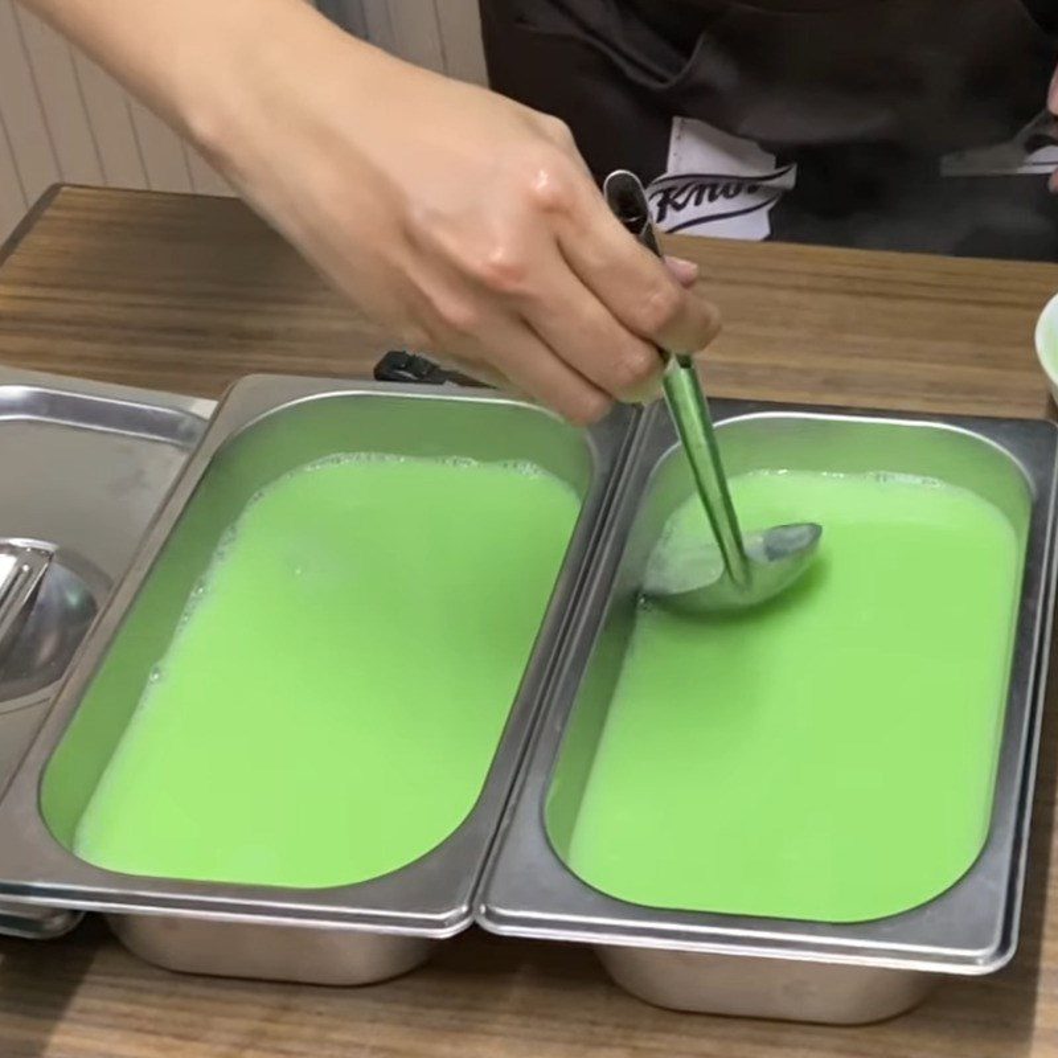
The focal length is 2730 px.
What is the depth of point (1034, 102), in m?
1.40
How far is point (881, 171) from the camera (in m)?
1.43
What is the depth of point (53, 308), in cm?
137.8
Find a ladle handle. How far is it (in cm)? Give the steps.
Position in the image: (687, 396)
Edges: (619, 169), (742, 586)
Size in the image = √((742 - 619)² + (586 - 169)²) = 435 px
Actual size ≈ 17.5 cm
Distance from the camera = focal length · actual size / size in the image = 2730 · 17.5 / 435 = 109.8 cm
